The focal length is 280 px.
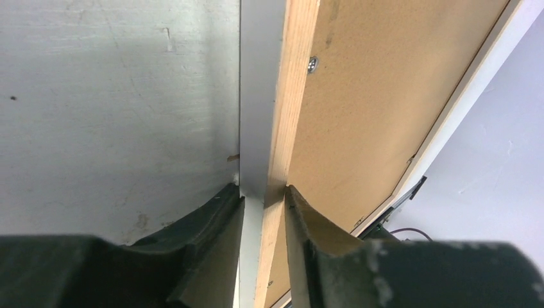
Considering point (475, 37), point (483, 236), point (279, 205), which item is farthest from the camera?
point (483, 236)

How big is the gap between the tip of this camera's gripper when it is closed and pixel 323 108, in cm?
5.6

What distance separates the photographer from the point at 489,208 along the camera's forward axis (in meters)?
0.726

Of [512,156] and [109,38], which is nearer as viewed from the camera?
[109,38]

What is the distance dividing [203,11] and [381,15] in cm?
10.3

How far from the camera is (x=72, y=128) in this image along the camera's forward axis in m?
0.076

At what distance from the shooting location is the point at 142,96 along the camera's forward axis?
0.278ft

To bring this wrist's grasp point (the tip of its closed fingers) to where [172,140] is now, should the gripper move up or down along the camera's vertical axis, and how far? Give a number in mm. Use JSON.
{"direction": "up", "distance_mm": 23}

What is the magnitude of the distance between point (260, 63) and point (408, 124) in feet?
0.847

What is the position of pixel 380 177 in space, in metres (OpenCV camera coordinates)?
(0.141, 0.025, 0.355)

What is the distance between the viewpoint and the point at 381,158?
304 millimetres

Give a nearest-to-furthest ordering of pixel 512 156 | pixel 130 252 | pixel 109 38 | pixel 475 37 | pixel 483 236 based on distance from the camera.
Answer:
pixel 130 252
pixel 109 38
pixel 475 37
pixel 512 156
pixel 483 236

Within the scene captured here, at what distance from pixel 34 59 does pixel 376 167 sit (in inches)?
11.95

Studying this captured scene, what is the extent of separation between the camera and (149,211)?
116 millimetres

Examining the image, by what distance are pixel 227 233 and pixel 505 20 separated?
0.405 m

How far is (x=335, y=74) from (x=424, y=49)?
0.119 m

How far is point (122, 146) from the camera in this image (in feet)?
0.295

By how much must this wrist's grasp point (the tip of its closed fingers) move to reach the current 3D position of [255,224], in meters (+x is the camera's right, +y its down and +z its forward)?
(-0.003, 0.020, 0.003)

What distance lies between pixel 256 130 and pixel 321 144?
0.238 ft

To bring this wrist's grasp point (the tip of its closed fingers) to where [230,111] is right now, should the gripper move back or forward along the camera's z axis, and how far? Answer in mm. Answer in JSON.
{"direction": "back", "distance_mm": 36}

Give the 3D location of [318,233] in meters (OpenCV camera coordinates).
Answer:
(0.014, 0.022, 0.082)

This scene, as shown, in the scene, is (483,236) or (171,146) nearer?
(171,146)

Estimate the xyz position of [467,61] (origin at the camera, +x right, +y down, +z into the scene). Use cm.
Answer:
(23.6, -11.5, 32.9)

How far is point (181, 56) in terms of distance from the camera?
0.086 metres

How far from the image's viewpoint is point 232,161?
0.135 m

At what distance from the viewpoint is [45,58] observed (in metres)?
0.063

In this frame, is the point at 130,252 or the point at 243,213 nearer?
the point at 130,252
